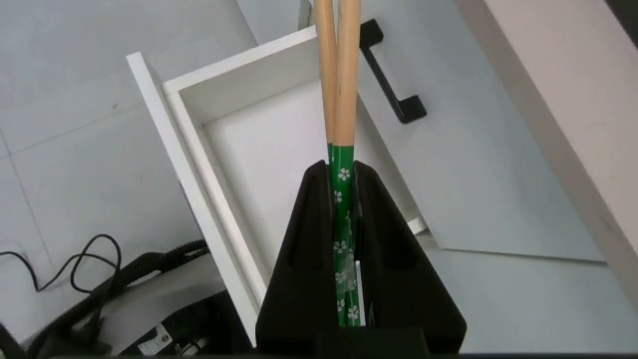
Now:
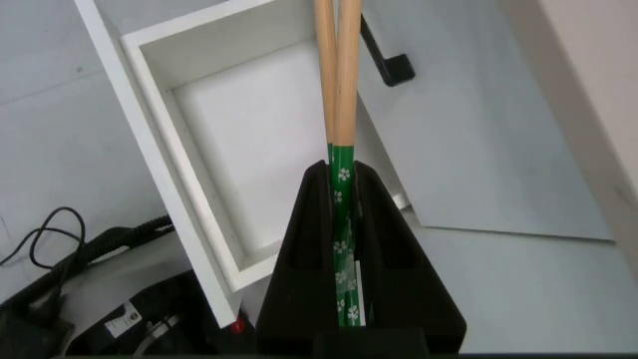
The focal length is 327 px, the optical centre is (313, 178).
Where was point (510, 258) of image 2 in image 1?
[523, 279]
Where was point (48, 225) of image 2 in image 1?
[87, 251]
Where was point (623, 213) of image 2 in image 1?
[608, 239]
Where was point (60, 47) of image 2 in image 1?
[100, 87]
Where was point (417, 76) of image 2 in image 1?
[428, 114]
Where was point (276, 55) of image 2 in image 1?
[297, 90]
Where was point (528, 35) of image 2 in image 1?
[516, 90]
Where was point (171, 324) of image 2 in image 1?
[201, 346]
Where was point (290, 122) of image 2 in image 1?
[311, 151]
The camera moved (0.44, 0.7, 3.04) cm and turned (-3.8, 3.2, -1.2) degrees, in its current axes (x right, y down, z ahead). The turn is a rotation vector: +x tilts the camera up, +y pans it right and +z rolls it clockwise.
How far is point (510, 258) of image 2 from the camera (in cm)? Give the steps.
Match in image 1: (523, 279)
Lens distortion: small
With the camera's turn undone = (523, 279) rotated by (3.8, -3.2, 1.2) degrees = (493, 257)
Parallax in x = 493 − 510 = -17 px
Pixels from centre = 493 − 313 = 180 px
Depth = (focal length × move right − pixels from centre × move ahead) ÷ parallax = (327 × 0.44 − 180 × 3.04) ÷ (-17) = (143.88 − 547.2) ÷ (-17) = -403.32 ÷ (-17) = 23.7 cm
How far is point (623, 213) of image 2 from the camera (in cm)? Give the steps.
Match in image 1: (608, 239)
Lens distortion: too large to triangulate
Depth ≈ 13.1 cm
